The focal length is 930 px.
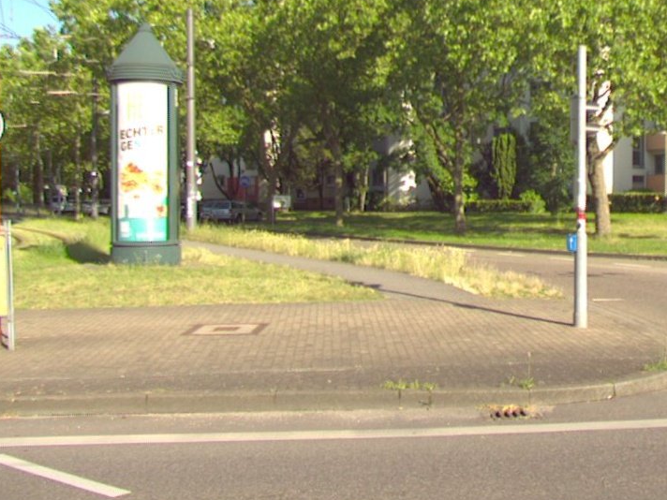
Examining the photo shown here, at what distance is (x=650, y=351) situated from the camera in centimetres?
953

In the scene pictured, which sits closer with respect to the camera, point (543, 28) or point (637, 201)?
point (543, 28)

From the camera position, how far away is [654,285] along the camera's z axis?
17.4m

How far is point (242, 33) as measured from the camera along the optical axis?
4112 cm

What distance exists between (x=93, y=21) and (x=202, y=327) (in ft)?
103

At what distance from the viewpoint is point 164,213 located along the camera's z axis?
2164cm

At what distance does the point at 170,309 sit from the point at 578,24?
61.5ft

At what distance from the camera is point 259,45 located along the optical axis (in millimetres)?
40997

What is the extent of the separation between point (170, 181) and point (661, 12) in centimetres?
1695

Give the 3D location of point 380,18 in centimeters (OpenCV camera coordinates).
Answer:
(195, -906, 3741)

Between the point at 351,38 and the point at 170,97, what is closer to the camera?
the point at 170,97

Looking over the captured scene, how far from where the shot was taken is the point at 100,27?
40471mm

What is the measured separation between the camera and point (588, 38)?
27.1 meters

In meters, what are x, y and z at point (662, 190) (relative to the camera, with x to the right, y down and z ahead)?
(20.46, -3.56, 55.79)

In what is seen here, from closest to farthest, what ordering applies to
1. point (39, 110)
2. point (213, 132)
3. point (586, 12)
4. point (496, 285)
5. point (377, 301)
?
point (377, 301) < point (496, 285) < point (586, 12) < point (39, 110) < point (213, 132)

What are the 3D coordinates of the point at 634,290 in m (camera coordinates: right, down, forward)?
(5.29, 0.71, 15.91)

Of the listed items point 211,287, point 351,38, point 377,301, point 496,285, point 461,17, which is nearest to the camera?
point 377,301

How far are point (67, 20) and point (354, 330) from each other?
50046 mm

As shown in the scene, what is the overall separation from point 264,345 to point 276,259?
1452cm

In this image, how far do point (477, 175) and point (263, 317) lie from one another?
55730 millimetres

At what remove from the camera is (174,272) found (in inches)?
813

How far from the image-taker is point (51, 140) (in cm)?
7788

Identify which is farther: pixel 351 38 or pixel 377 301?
pixel 351 38
